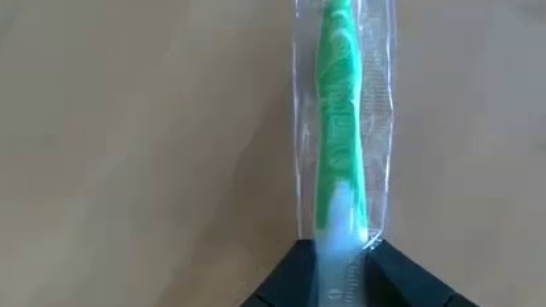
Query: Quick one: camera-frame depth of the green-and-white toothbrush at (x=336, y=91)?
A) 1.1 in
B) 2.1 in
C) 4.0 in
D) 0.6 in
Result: C
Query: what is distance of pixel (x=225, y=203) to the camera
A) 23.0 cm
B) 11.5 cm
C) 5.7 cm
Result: B
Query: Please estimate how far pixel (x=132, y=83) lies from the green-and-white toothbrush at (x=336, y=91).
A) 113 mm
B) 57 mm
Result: B
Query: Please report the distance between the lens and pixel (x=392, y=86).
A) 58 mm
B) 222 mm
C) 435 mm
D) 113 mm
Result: D
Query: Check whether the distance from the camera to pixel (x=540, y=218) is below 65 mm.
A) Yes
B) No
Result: B
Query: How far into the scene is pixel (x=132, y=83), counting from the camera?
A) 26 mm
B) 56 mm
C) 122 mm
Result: C
